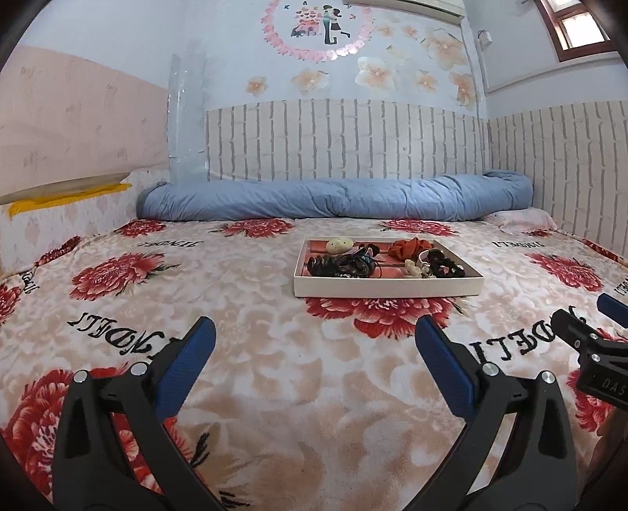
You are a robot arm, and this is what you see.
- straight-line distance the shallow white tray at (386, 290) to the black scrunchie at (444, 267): 0.148 m.
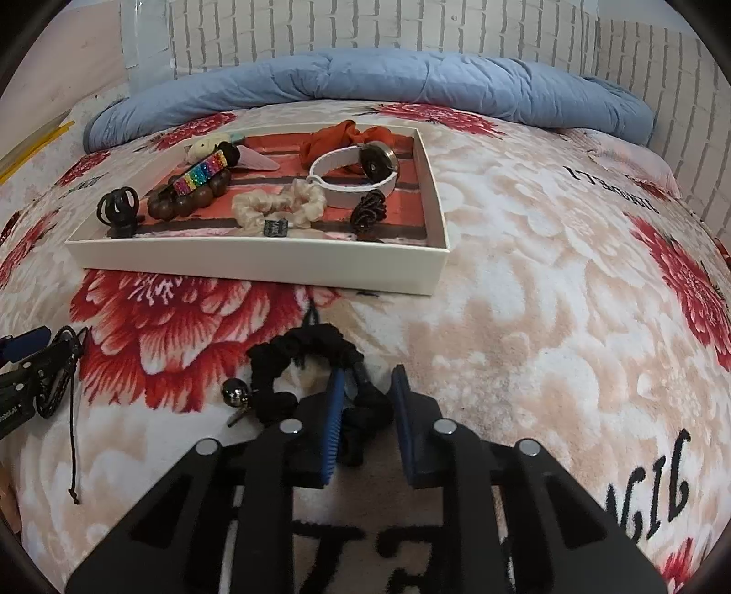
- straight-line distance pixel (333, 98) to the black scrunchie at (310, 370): 0.698 m.
